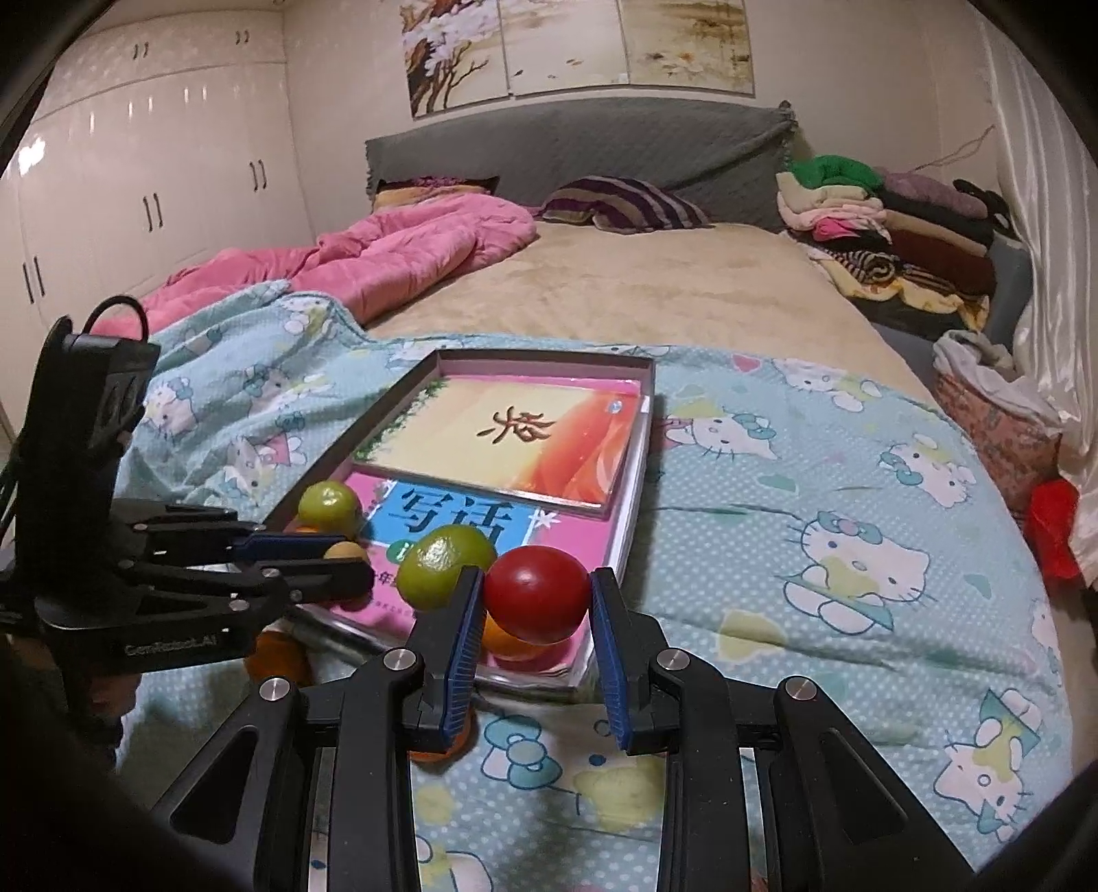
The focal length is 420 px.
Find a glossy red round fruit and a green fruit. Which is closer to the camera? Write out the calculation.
Glossy red round fruit: pixel (535, 589), depth ~ 10.6 cm
Green fruit: pixel (432, 565), depth ~ 19.7 cm
Depths: 10.6 < 19.7
Closer: glossy red round fruit
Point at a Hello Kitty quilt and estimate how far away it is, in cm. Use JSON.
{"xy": [821, 527], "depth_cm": 22.1}
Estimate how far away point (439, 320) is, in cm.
59.1
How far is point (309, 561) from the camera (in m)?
0.154
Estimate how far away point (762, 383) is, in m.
0.369
